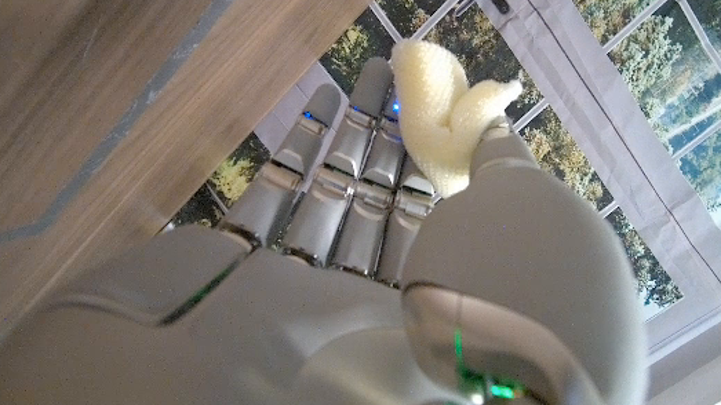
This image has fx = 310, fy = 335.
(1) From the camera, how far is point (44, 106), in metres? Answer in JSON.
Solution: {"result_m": 0.209}
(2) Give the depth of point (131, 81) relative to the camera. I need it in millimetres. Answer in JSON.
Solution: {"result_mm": 243}
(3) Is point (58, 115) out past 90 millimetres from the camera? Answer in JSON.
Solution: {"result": true}
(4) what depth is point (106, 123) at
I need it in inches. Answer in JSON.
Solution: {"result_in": 10.2}
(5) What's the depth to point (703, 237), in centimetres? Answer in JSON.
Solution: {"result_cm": 44.2}
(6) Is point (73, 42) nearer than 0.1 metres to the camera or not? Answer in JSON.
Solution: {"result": false}
